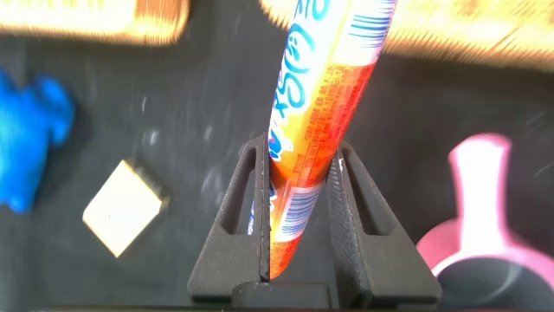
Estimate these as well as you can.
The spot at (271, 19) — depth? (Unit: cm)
I'd say 23.6cm.

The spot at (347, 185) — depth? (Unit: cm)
I'd say 9.8cm.

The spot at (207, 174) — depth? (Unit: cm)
I'd say 28.7cm.

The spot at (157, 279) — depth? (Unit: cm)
I'd say 34.1cm.

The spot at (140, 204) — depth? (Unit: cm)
I'd say 30.0cm.

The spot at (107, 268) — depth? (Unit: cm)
I'd say 35.9cm.

